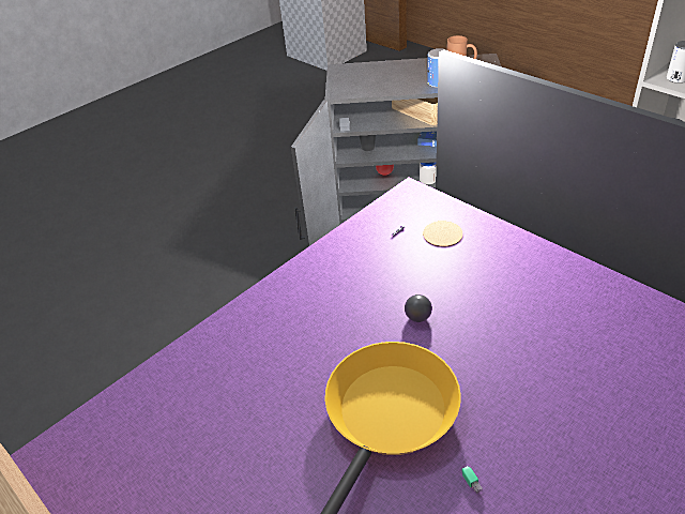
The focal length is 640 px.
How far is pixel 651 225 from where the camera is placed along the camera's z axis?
141.1cm

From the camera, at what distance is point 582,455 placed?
41.77 inches

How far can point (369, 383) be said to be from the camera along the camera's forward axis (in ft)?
3.936

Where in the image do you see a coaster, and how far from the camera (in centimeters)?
(442, 233), 151.0 centimeters

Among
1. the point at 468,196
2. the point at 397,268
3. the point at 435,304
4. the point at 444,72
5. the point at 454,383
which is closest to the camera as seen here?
the point at 454,383

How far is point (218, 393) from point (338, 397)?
0.767 feet

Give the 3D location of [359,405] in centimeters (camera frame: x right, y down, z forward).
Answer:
(3.0, 27.1, 116.6)

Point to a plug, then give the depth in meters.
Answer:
(471, 479), 1.029 meters

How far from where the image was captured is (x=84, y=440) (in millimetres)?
1160

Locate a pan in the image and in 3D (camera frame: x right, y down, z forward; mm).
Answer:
(389, 404), at (85, 268, 1162)

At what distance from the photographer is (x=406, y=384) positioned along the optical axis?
1.191 meters

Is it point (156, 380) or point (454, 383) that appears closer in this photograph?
point (454, 383)

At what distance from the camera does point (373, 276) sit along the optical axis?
142.4 centimetres

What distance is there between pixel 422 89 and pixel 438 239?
0.884 meters

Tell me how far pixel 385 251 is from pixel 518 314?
1.121 ft

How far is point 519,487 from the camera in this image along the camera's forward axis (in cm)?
102.8

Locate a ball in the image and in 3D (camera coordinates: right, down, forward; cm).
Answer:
[417,307], at (15.1, 10.2, 127.4)

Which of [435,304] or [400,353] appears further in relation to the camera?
[435,304]

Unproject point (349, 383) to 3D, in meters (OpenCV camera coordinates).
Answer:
(0.013, 0.239, 1.199)

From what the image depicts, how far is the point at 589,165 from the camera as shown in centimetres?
144.4

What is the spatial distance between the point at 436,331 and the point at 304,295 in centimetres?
30.1
